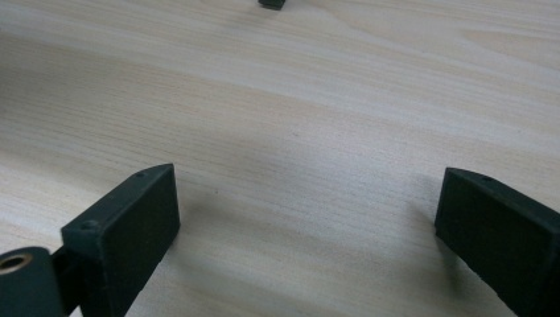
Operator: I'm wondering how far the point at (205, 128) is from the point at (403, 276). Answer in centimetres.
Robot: Roughly 12.0 cm.
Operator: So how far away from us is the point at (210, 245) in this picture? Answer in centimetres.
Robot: Roughly 11.0 cm.
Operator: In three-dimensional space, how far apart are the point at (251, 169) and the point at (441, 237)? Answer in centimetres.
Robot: Roughly 8.7 cm.
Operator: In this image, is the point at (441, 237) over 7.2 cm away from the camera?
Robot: Yes.
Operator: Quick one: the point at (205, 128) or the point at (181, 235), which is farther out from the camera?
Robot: The point at (205, 128).
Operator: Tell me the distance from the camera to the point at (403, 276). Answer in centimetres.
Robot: Roughly 12.2 cm.
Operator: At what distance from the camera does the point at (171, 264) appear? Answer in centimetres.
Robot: Roughly 10.2 cm.
